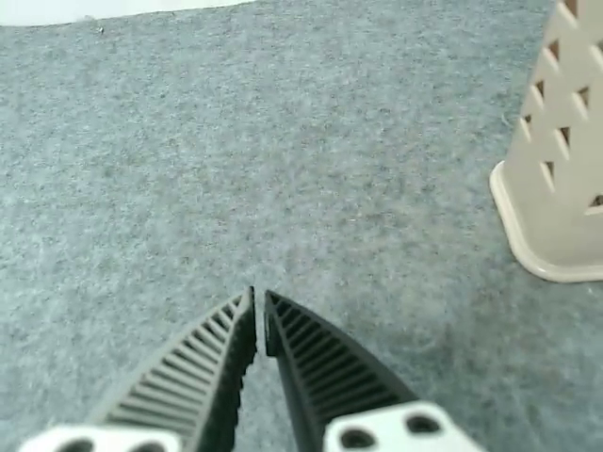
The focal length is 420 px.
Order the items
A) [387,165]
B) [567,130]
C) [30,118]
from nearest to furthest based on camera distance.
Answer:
[567,130], [387,165], [30,118]

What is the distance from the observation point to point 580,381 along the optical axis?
6.60 inches

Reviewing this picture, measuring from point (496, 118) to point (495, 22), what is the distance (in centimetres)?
10.1

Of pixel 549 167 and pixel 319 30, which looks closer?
pixel 549 167

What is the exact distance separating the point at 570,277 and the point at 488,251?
1.33 inches

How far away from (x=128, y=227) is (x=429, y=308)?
0.527 ft

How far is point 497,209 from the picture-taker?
210 mm

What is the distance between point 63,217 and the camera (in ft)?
0.799

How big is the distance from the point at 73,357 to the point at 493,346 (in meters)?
0.183

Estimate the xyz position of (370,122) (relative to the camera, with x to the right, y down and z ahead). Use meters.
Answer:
(0.043, -0.063, 0.258)

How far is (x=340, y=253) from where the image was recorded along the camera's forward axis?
206mm

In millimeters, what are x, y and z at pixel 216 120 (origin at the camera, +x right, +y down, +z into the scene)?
(-55, -69, 277)

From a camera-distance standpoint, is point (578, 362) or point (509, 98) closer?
point (578, 362)

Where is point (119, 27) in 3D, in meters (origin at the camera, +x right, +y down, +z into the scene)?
(-0.156, -0.171, 0.368)

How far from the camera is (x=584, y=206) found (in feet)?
0.493

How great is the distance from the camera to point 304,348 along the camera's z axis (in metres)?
0.100

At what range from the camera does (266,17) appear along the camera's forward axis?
34.3 centimetres

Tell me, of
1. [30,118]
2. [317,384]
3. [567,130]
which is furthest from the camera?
[30,118]

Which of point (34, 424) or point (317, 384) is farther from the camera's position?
point (34, 424)

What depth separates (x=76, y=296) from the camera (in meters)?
0.210

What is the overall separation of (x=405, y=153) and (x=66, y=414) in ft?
0.676

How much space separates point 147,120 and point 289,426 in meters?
0.216

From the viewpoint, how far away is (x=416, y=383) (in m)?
0.170
